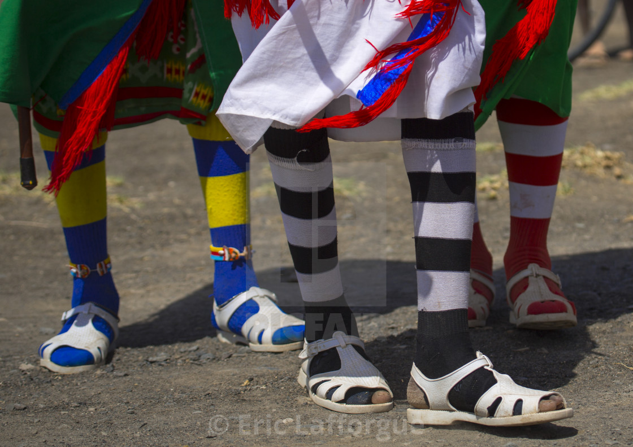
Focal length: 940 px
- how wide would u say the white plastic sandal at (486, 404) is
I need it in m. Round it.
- 0.1 m
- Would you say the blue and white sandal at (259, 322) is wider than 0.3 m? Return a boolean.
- False
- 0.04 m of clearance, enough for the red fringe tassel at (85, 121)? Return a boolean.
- False
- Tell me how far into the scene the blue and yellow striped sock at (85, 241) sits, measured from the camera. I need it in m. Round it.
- 1.8 m
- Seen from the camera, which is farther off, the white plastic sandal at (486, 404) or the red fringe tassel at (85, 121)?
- The red fringe tassel
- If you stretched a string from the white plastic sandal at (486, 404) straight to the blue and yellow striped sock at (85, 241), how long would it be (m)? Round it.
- 0.9 m
